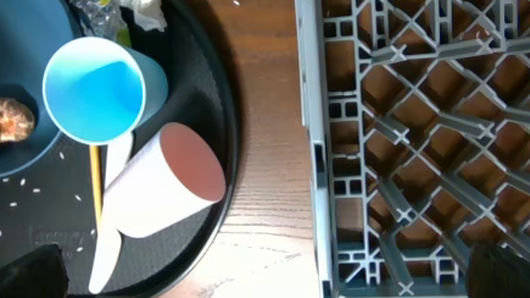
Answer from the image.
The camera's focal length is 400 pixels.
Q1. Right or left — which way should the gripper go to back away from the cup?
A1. right

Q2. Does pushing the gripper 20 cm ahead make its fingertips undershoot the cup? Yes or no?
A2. yes

